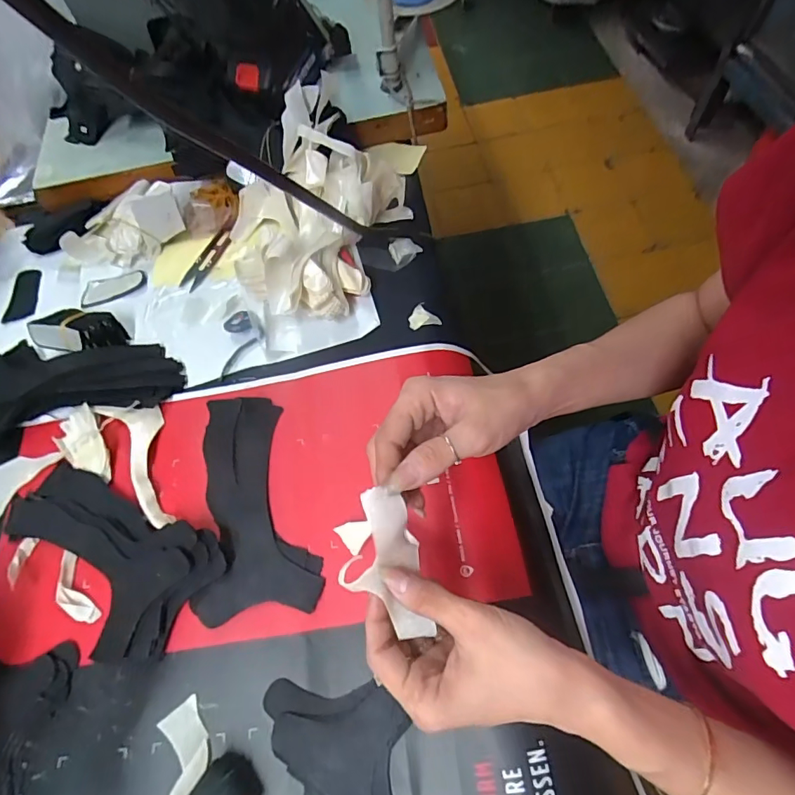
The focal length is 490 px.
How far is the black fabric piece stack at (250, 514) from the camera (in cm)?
42.8
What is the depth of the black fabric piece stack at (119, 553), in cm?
40.3
